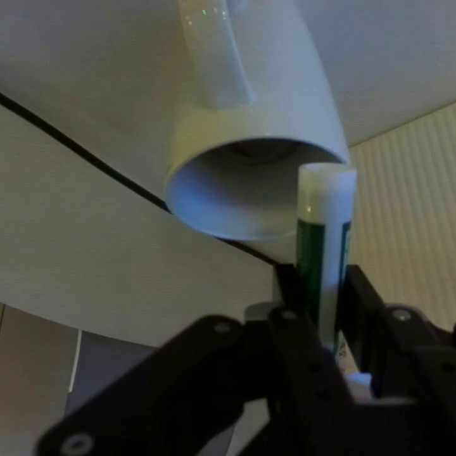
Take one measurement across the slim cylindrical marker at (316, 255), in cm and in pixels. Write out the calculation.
True size ≈ 1.6 cm
Endpoints: (297, 254), (346, 257)
Size in pixels = √((346 − 297)² + (257 − 254)²) = 49 px
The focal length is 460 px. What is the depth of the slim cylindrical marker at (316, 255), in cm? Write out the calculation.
Depth = focal length × true size / size in pixels = 460 × 1.6 / 49 = 15.0 cm
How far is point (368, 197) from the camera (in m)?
0.31
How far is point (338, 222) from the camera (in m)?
0.14
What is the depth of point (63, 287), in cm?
57.9
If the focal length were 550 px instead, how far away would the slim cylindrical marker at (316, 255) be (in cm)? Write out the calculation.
Depth = focal length × true size / size in pixels = 550 × 1.6 / 49 = 18.0 cm
